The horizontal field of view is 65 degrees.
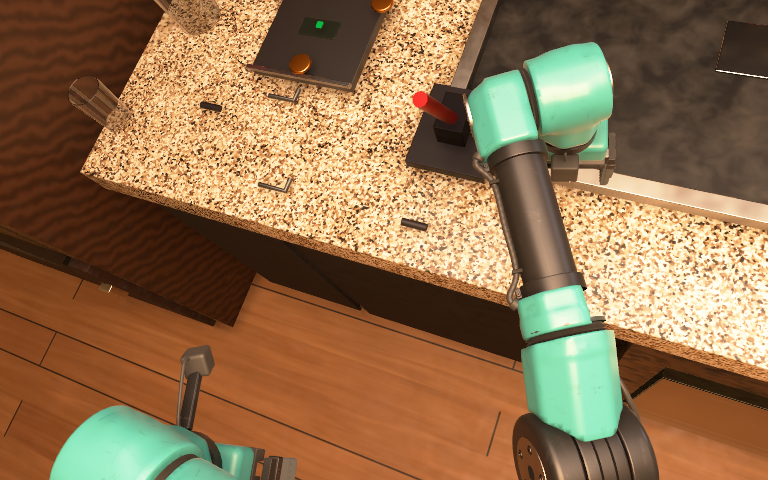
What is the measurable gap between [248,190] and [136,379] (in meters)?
1.28

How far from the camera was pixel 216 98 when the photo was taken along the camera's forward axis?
121.8 cm

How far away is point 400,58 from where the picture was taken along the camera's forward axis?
3.761ft

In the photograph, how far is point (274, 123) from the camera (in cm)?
116.3

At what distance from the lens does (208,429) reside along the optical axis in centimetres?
197.5

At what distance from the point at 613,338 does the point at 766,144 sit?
1.853 ft

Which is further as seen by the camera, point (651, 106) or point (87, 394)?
point (87, 394)

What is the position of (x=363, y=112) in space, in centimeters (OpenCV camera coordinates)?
(-3.8, -23.6, 112.4)

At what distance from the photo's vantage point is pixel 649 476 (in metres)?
0.55

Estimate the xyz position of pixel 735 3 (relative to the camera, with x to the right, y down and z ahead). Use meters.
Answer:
(0.589, -0.396, 1.019)

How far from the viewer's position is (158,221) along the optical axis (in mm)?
1596

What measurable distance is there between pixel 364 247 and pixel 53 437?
1.67m

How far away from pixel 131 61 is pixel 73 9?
0.599 feet

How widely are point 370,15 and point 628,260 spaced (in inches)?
25.82

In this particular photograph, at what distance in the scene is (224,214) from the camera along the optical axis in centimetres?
112.7

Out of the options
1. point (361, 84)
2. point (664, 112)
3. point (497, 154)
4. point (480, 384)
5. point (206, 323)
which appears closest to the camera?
point (497, 154)

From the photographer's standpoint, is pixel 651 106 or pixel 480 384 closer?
pixel 651 106

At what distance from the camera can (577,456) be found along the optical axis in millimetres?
544

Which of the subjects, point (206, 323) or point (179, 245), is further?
point (206, 323)

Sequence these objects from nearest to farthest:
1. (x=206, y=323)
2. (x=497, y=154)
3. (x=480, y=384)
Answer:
(x=497, y=154)
(x=480, y=384)
(x=206, y=323)

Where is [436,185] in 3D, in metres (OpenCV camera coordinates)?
(0.090, -0.093, 1.039)

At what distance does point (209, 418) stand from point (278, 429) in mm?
246

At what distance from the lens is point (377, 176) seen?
107.2cm
